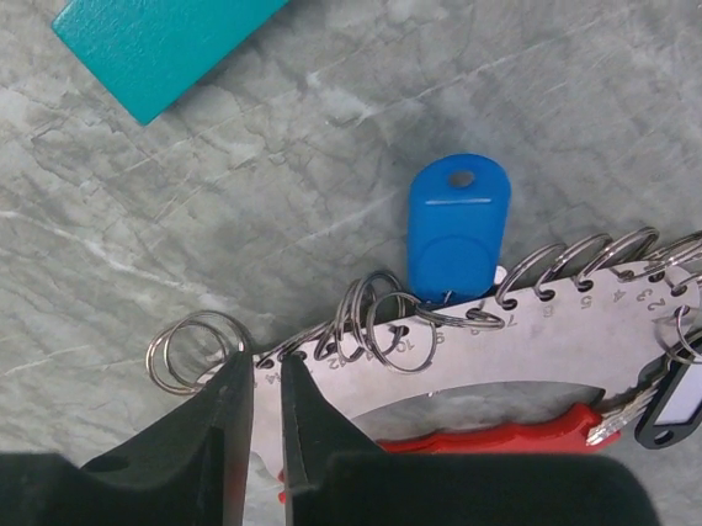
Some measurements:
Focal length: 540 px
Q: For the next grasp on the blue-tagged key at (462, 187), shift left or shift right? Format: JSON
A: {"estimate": "right"}
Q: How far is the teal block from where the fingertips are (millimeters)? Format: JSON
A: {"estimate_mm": 84}
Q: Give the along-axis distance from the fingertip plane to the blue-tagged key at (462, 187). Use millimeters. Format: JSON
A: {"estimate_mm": 15}
